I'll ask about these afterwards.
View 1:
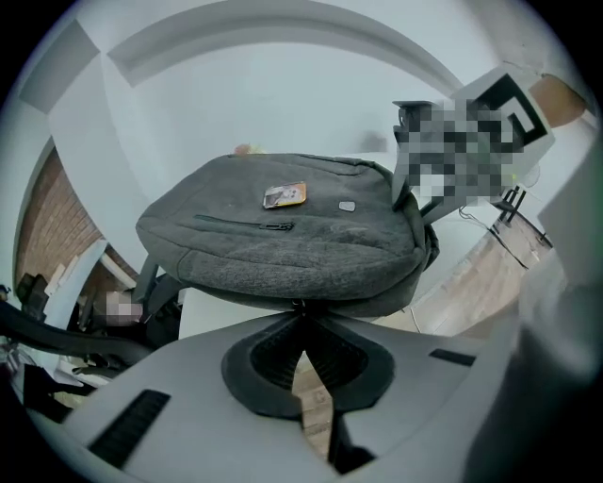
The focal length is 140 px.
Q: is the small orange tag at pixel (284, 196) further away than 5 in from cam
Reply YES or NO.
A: YES
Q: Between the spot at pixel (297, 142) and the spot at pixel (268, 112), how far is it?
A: It's about 8.0 in.
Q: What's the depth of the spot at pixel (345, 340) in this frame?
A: About 2.4 in from the camera.
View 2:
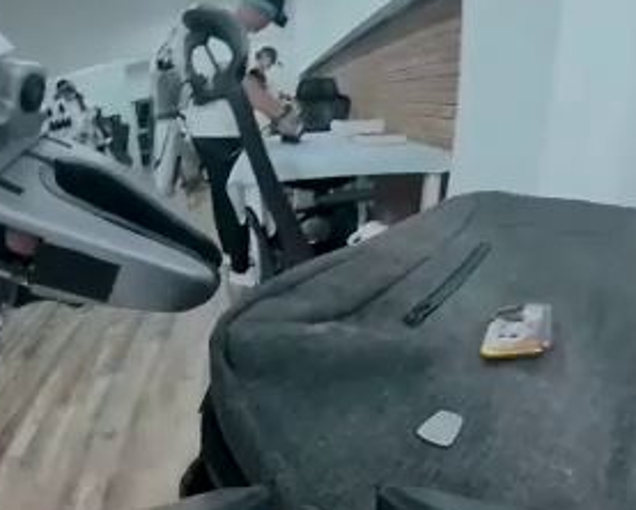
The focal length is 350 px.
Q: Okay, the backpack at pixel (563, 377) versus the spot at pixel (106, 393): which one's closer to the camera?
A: Going with the backpack at pixel (563, 377).
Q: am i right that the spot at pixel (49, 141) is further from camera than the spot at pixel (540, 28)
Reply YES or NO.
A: NO
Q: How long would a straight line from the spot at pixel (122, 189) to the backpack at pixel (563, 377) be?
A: Estimated: 10.4 in.
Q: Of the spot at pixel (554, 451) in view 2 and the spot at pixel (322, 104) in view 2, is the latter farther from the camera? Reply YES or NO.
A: YES
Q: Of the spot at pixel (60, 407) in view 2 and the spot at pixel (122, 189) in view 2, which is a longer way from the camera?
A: The farther one is the spot at pixel (60, 407) in view 2.
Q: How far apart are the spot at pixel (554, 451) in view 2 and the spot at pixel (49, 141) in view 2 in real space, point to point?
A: Roughly 11.6 in.
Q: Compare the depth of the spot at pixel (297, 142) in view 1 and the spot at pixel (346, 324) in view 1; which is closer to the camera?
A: The spot at pixel (346, 324) in view 1 sits closer.
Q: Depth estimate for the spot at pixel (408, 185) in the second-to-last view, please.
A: 5.8 in.
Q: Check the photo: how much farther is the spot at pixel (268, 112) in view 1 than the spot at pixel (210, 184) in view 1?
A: I'd say 10.7 in.
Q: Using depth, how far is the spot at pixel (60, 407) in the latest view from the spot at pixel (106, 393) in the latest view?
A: ~8.3 in
